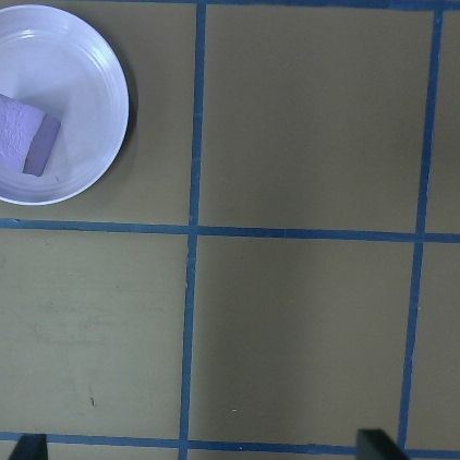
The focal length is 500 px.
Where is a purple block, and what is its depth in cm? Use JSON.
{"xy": [14, 131], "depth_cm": 47.5}
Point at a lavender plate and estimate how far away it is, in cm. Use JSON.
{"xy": [85, 65], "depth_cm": 52.5}
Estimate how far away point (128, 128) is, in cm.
53.4
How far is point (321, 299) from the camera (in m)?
0.543
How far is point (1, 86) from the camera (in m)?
0.531
